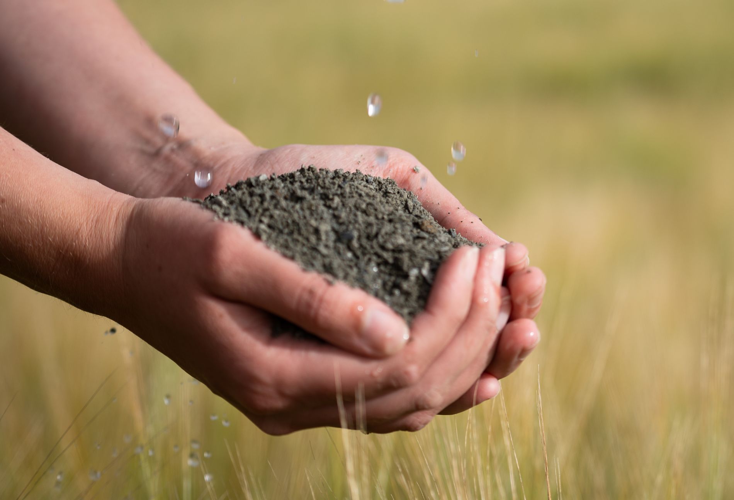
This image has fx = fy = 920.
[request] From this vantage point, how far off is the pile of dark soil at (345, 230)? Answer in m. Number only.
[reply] 0.388
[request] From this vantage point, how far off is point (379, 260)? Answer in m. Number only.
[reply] 0.381
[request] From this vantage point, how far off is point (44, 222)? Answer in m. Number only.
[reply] 0.389
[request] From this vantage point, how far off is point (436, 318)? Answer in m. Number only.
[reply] 0.351
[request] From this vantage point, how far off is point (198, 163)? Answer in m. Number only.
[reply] 0.525
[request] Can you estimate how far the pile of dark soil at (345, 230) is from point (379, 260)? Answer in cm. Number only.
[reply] 2.0
